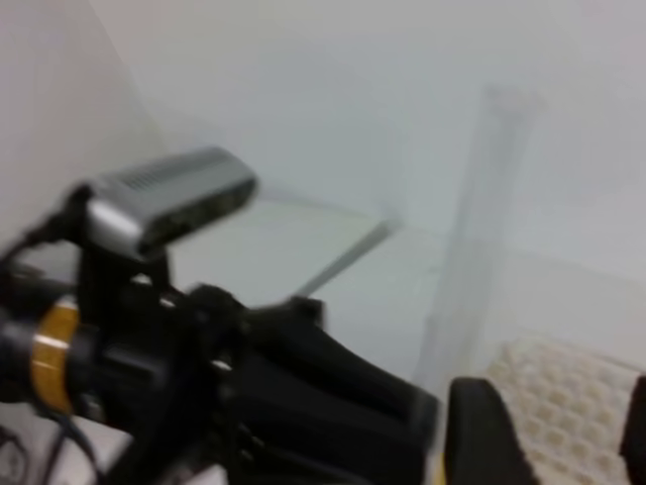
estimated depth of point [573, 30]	55.6 cm.
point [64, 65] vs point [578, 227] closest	Point [578, 227].
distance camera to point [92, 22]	137.1 cm.
